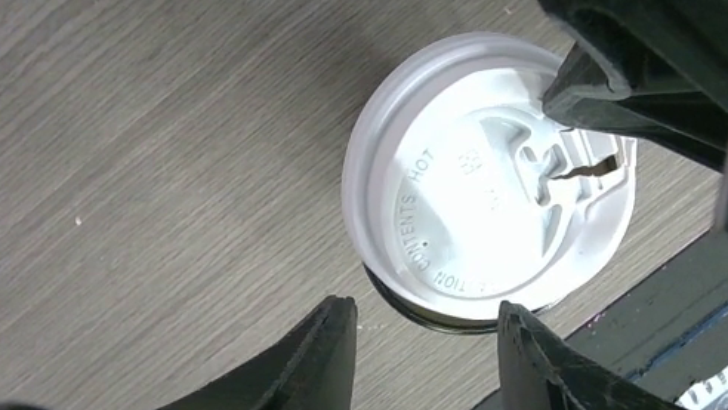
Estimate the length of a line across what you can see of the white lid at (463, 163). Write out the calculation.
Actual size ≈ 8.8 cm
Endpoints: (386, 78), (576, 287)
Size in pixels = √((576 − 386)² + (287 − 78)²) = 282 px
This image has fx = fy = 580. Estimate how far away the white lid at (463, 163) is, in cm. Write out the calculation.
Depth = focal length × actual size / size in pixels = 580 × 8.8 / 282 = 18.1 cm
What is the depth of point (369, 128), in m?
0.16
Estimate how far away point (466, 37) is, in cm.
15.9
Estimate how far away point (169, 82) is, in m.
0.23
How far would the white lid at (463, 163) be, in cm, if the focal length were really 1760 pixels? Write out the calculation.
Depth = focal length × actual size / size in pixels = 1760 × 8.8 / 282 = 54.9 cm
